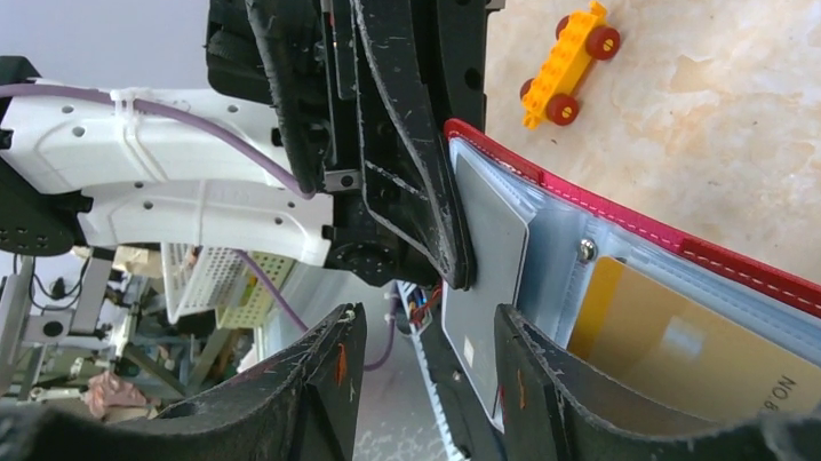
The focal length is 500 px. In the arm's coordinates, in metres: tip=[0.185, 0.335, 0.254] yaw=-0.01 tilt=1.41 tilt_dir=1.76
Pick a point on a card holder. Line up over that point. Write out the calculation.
Card holder: pixel (575, 237)
Spot straight below the gripper: (751, 394)
Gap right in the image ~ 0.043 m, ignoring height (the point only appears left of the landing spot because of the viewpoint)
Gap up in the image ~ 0.015 m
Image right, in the arm's axes = (cos(yaw), sin(yaw)) = (cos(-0.01), sin(-0.01)) = (1.000, -0.010)
Image up, in the arm's axes = (-sin(yaw), cos(yaw)) = (0.010, 1.000)
Move = gap right * image right + gap up * image up = 0.043 * (1.000, -0.010) + 0.015 * (0.010, 1.000) = (0.043, 0.015) m
New position = tip + move = (0.185, 0.335) + (0.043, 0.015) = (0.228, 0.350) m
Distance to move = sqrt(0.043**2 + 0.015**2) = 0.046 m
Lined up before the move (within 0.02 m)? 0.046 >= 0.02, so no
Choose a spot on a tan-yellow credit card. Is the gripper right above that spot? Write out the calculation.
Tan-yellow credit card: pixel (676, 351)
Spot straight below the gripper: (751, 394)
Gap right in the image ~ 0.059 m, ignoring height (the point only appears left of the landing spot because of the viewpoint)
Gap up in the image ~ -0.017 m, ignoring height (the point only appears above the landing spot because of the viewpoint)
Image right, in the arm's axes = (cos(yaw), sin(yaw)) = (cos(-0.01), sin(-0.01)) = (1.000, -0.010)
Image up, in the arm's axes = (-sin(yaw), cos(yaw)) = (0.010, 1.000)
Move = gap right * image right + gap up * image up = 0.059 * (1.000, -0.010) + (-0.017) * (0.010, 1.000) = (0.059, -0.018) m
New position = tip + move = (0.185, 0.335) + (0.059, -0.018) = (0.244, 0.317) m
Distance to move = sqrt(0.059**2 + (-0.018)**2) = 0.062 m
Lined up (within 0.02 m)? 0.062 >= 0.02, so no
